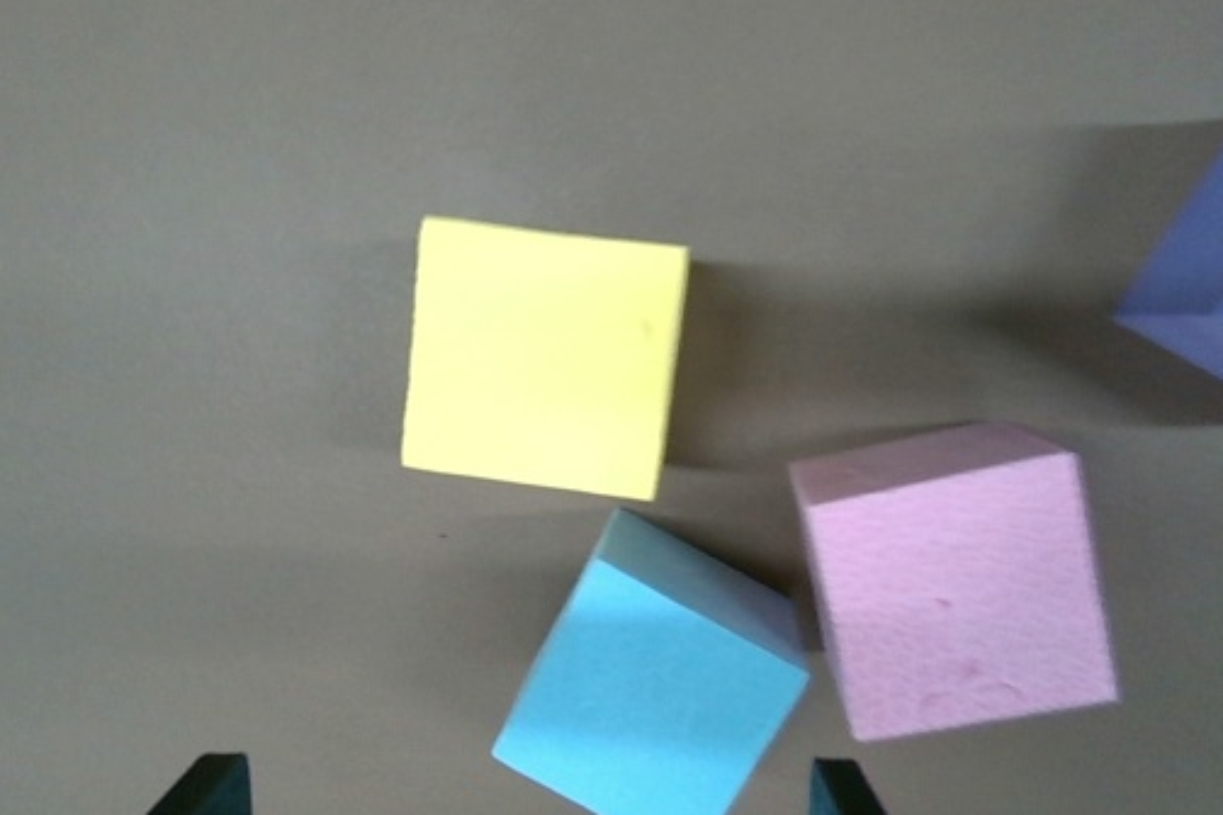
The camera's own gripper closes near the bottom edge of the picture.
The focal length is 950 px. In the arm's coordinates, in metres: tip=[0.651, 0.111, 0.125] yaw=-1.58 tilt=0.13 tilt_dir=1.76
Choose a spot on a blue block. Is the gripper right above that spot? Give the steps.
Blue block: at (669, 670)
Where the gripper would land: (581, 678)
Offset right in the picture: about 0.022 m
Offset up in the picture: about 0.002 m
Picture right, in the arm's axes = (cos(yaw), sin(yaw)) = (cos(-1.58), sin(-1.58)) = (-0.009, -1.000)
Picture up, in the arm's axes = (-sin(yaw), cos(yaw)) = (1.000, -0.009)
Move = offset right * picture right + offset up * picture up = 0.022 * (-0.009, -1.000) + 0.002 * (1.000, -0.009) = (0.002, -0.022) m
New position = tip + move = (0.651, 0.111) + (0.002, -0.022) = (0.653, 0.089) m
Length of the move = sqrt(0.002^2 + (-0.022)^2) = 0.022 m
Lined up (within 0.02 m)? 0.022 >= 0.02, so no
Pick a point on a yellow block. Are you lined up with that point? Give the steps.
Yellow block: at (545, 334)
Where the gripper would land: (581, 678)
Offset right in the picture: about -0.006 m
Offset up in the picture: about 0.083 m
Picture right, in the arm's axes = (cos(yaw), sin(yaw)) = (cos(-1.58), sin(-1.58)) = (-0.009, -1.000)
Picture up, in the arm's axes = (-sin(yaw), cos(yaw)) = (1.000, -0.009)
Move = offset right * picture right + offset up * picture up = -0.006 * (-0.009, -1.000) + 0.083 * (1.000, -0.009) = (0.083, 0.005) m
New position = tip + move = (0.651, 0.111) + (0.083, 0.005) = (0.734, 0.116) m
Length of the move = sqrt(0.083^2 + 0.005^2) = 0.083 m
Lined up (within 0.02 m)? 0.083 >= 0.02, so no
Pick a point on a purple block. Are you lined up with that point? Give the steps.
Purple block: at (951, 553)
Where the gripper would land: (581, 678)
Offset right in the picture: about 0.087 m
Offset up in the picture: about 0.032 m
Picture right, in the arm's axes = (cos(yaw), sin(yaw)) = (cos(-1.58), sin(-1.58)) = (-0.009, -1.000)
Picture up, in the arm's axes = (-sin(yaw), cos(yaw)) = (1.000, -0.009)
Move = offset right * picture right + offset up * picture up = 0.087 * (-0.009, -1.000) + 0.032 * (1.000, -0.009) = (0.031, -0.087) m
New position = tip + move = (0.651, 0.111) + (0.031, -0.087) = (0.682, 0.024) m
Length of the move = sqrt(0.031^2 + (-0.087)^2) = 0.092 m
Lined up (within 0.02 m)? 0.092 >= 0.02, so no
